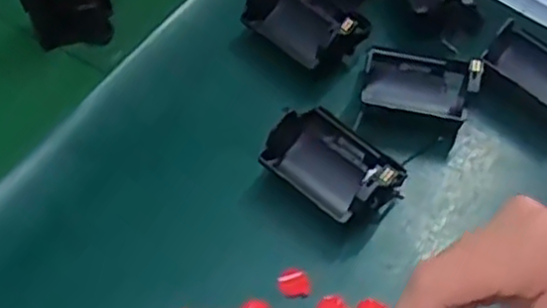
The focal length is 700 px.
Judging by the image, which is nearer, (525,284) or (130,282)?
(525,284)

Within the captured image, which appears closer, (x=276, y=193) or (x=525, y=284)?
(x=525, y=284)

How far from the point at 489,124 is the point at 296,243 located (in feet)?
0.508

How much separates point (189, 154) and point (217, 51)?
0.262ft

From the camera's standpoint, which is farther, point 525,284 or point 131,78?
point 131,78

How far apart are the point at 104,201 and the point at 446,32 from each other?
0.249 metres

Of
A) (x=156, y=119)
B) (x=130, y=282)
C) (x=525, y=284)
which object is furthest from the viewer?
(x=156, y=119)

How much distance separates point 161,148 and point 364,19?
15.5 cm

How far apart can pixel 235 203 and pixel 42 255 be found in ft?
0.360

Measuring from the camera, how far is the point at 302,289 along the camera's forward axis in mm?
378

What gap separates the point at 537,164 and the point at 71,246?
289 millimetres

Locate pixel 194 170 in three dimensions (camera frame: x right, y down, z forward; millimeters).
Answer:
(-46, 10, 417)

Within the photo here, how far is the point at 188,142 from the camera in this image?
1.404ft

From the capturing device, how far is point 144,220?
40.5cm

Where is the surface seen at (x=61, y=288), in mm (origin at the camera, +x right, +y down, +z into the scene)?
(-115, 74, 395)

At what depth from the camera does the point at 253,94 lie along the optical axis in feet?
1.483

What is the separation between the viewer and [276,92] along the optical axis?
1.484ft

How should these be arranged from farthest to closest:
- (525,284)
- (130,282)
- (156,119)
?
(156,119), (130,282), (525,284)

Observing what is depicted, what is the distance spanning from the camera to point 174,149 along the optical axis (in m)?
0.423

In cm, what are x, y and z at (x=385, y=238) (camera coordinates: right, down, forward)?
(6.4, 4.8, 39.5)

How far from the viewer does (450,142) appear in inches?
16.90

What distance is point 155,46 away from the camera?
0.470 meters

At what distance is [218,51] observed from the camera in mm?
465
